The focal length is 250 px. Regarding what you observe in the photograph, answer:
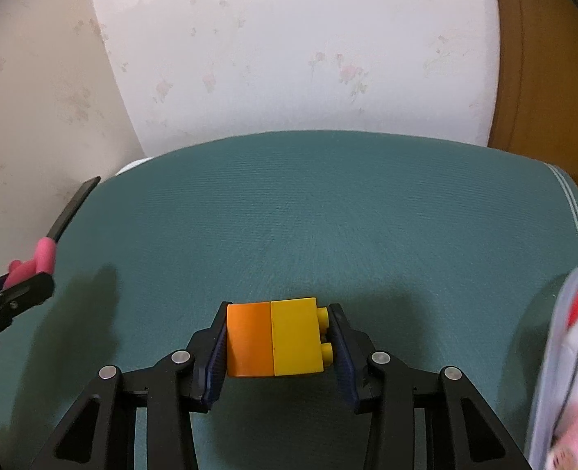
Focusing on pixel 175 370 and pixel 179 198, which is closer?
pixel 175 370

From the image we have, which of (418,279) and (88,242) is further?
(88,242)

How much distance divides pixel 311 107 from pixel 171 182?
1.045 ft

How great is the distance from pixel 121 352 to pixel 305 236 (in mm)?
169

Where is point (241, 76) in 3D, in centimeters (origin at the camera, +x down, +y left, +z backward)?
(-30.6, 8.9, -41.1)

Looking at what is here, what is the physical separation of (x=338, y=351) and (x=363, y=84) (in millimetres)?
457

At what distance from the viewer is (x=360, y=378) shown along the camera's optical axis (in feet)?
0.224

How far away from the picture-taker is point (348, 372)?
74 millimetres

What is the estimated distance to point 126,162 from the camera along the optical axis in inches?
19.94

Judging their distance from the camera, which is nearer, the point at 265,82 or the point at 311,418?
the point at 311,418

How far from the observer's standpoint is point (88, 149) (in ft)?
1.264

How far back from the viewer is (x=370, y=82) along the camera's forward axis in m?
0.386

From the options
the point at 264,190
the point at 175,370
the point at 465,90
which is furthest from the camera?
the point at 465,90

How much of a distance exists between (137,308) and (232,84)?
0.436 m

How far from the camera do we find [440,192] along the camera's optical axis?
169mm

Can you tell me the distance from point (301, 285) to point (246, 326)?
6.8cm

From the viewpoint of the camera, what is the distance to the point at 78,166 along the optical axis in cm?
36.6

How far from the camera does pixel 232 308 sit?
99 millimetres

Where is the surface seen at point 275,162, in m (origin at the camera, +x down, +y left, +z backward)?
(-0.064, 0.012, -0.219)

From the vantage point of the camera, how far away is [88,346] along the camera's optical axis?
153mm

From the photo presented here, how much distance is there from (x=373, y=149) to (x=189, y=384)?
0.211 metres

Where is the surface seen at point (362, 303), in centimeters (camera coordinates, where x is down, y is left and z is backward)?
(4.1, -4.4, -14.3)

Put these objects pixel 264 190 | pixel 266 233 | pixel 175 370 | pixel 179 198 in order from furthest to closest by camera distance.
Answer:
1. pixel 179 198
2. pixel 264 190
3. pixel 266 233
4. pixel 175 370
